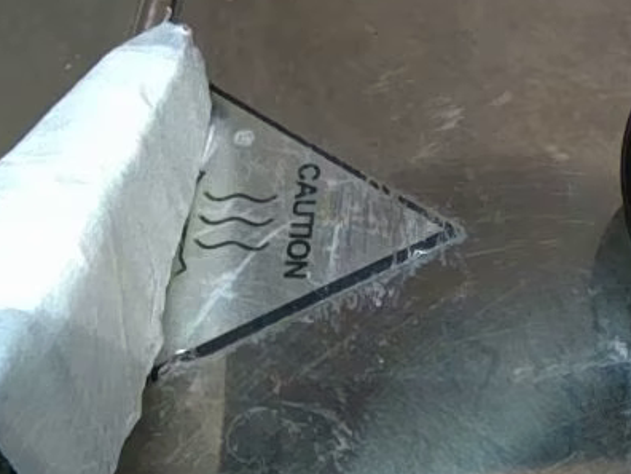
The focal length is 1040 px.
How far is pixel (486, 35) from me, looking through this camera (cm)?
14.0cm
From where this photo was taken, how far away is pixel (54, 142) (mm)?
119mm
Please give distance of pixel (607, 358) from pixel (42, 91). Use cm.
8.2cm
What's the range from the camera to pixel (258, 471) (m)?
0.120m
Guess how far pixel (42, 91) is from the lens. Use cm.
14.6cm
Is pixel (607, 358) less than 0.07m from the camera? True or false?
false
